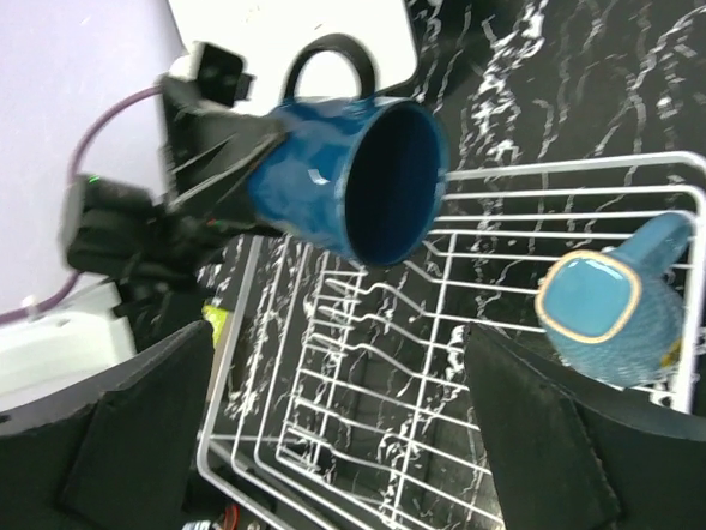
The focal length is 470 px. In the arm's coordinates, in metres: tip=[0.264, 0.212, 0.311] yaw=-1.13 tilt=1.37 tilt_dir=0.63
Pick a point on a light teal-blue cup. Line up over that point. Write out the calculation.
Light teal-blue cup: pixel (608, 311)
Spot straight below the gripper: (608, 416)
Offset right in the image ≈ 0.043 m
Offset up in the image ≈ 0.039 m
Image right, in the arm's axes = (cos(yaw), sin(yaw)) = (cos(-1.13), sin(-1.13)) = (0.427, -0.904)
Image up, in the arm's axes = (-sin(yaw), cos(yaw)) = (0.904, 0.427)
Move = offset right * image right + offset up * image up = 0.043 * (0.427, -0.904) + 0.039 * (0.904, 0.427) = (0.054, -0.022) m
Target = tip + move = (0.264, 0.212) + (0.054, -0.022) = (0.318, 0.190) m
Distance to move = sqrt(0.054^2 + (-0.022)^2) = 0.058 m
Lined up to begin with (within 0.02 m)? 0.058 >= 0.02, so no
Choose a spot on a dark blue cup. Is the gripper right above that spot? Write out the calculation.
Dark blue cup: pixel (355, 149)
Spot straight below the gripper: (608, 416)
Offset right in the image ≈ -0.011 m
Offset up in the image ≈ 0.094 m
Image right, in the arm's axes = (cos(yaw), sin(yaw)) = (cos(-1.13), sin(-1.13)) = (0.427, -0.904)
Image up, in the arm's axes = (-sin(yaw), cos(yaw)) = (0.904, 0.427)
Move = offset right * image right + offset up * image up = -0.011 * (0.427, -0.904) + 0.094 * (0.904, 0.427) = (0.080, 0.050) m
Target = tip + move = (0.264, 0.212) + (0.080, 0.050) = (0.344, 0.262) m
Distance to move = sqrt(0.080^2 + 0.050^2) = 0.094 m
Lined up (within 0.02 m)? 0.094 >= 0.02, so no
